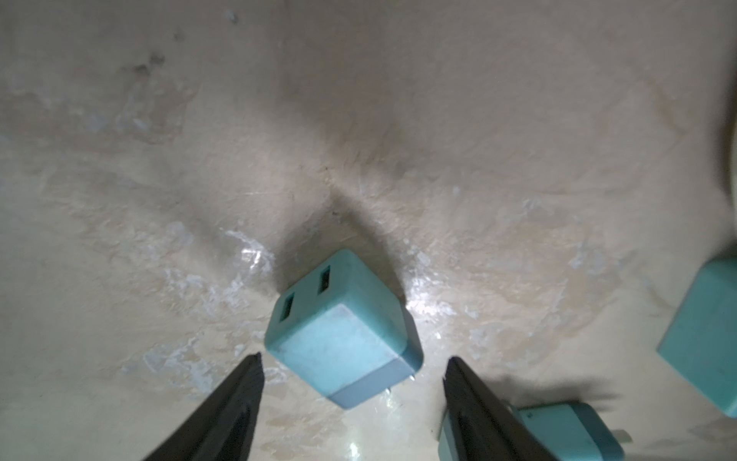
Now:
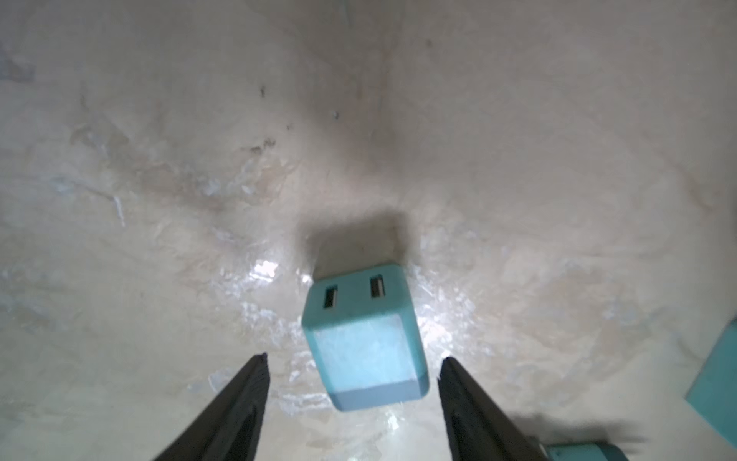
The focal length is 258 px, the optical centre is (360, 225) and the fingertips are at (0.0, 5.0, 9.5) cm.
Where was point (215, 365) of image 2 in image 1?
[148, 343]
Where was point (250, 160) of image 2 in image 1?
[137, 84]
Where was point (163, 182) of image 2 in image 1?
[34, 117]
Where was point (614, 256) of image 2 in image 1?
[579, 193]
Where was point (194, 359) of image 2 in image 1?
[123, 337]
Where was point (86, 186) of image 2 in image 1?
out of view
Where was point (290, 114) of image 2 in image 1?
[175, 18]
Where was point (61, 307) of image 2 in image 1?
out of view
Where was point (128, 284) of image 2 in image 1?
[23, 251]
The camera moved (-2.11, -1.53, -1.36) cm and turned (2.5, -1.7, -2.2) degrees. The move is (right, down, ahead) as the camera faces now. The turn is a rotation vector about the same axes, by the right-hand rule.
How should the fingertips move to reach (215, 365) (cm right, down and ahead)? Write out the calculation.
Match in image 1: (148, 343)
Lens distortion: small
Without the rotation = (148, 343) rotated by (-2.5, 1.7, 2.2) degrees = (152, 346)
Parallax in x = 152 - 215 = -63 px
Pixels from centre = 152 - 360 = -208 px
Depth = (focal length * move right - pixels from centre * move ahead) / parallax = (258 * (-2.11) - (-208) * (-1.36)) / (-63) = (-544.38 - 282.88) / (-63) = -827.26 / (-63) = 13.1 cm
Right of the camera ≈ -7.3 cm
Down from the camera ≈ 6.7 cm
From the fingertips = (right, down, depth) - fingertips = (-7.3, 6.7, 13.1) - (0.0, 5.0, 9.5) = (-7.3, 1.7, 3.6) cm
Between the fingers? no
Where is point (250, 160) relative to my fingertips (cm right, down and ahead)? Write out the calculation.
Match in image 1: (137, 84)
Lens distortion: small
Without the rotation = (137, 84) rotated by (-2.5, 1.7, 2.2) degrees = (160, 94)
Parallax in x = 160 - 250 = -90 px
Pixels from centre = 160 - 360 = -200 px
Depth = (focal length * move right - pixels from centre * move ahead) / parallax = (258 * (-2.11) - (-200) * (-1.36)) / (-90) = (-544.38 - 272) / (-90) = -816.38 / (-90) = 9.1 cm
Right of the camera ≈ -3.9 cm
Down from the camera ≈ -2.1 cm
From the fingertips = (right, down, depth) - fingertips = (-3.9, -2.1, 9.1) - (0.0, 5.0, 9.5) = (-3.9, -7.1, -0.4) cm
Between the fingers? no
